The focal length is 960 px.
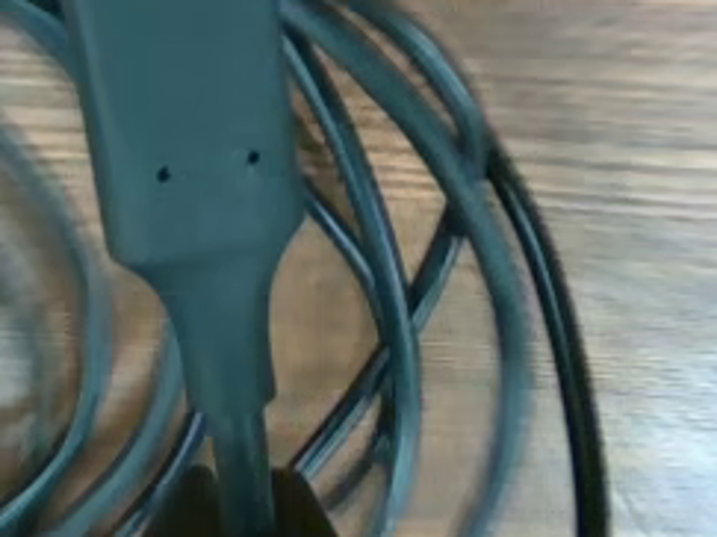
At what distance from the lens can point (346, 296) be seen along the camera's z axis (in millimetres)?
132

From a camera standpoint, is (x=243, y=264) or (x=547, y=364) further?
(x=547, y=364)

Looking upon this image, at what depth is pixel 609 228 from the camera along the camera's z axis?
13.1 cm

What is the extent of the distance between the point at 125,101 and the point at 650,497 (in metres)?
0.107

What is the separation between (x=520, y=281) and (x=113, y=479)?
6.4cm

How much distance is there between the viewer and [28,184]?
11.9 cm

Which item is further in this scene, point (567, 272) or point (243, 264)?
point (567, 272)

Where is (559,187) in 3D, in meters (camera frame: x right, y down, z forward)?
(0.026, -0.011, 0.128)

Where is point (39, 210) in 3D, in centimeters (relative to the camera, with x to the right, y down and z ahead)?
(-4.2, -0.7, 12.1)

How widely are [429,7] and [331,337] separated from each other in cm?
4.7

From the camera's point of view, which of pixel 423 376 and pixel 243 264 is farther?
pixel 423 376

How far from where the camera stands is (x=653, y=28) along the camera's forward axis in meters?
0.120

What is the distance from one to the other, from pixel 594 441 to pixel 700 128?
0.048 meters

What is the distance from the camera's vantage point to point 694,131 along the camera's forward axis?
0.126 meters

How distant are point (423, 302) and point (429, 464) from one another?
2.7 centimetres

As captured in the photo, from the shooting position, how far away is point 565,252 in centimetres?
13.2

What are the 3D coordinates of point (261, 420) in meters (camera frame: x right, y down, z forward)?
(-0.009, 0.013, 0.088)

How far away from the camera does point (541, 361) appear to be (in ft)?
0.457

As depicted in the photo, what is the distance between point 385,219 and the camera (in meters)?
0.126

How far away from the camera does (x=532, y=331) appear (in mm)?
137
